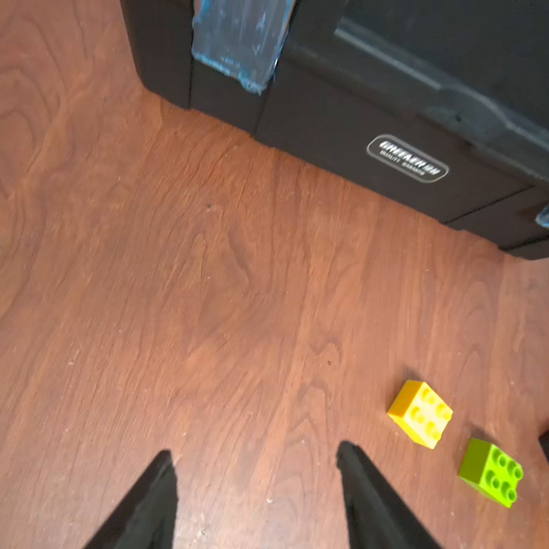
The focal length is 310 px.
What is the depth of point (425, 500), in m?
0.235
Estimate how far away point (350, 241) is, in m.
0.255
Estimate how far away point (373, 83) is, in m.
0.157
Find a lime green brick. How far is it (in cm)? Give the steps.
Pixel: (490, 471)
Edges: (479, 492), (503, 452)
Span in pixels = sqrt((503 - 479)^2 + (492 - 452)^2) = 47 px
Actual span ≈ 3.4 cm
Distance = focal length * actual span / span in pixels = 310 * 3.4 / 47 = 22.4 cm
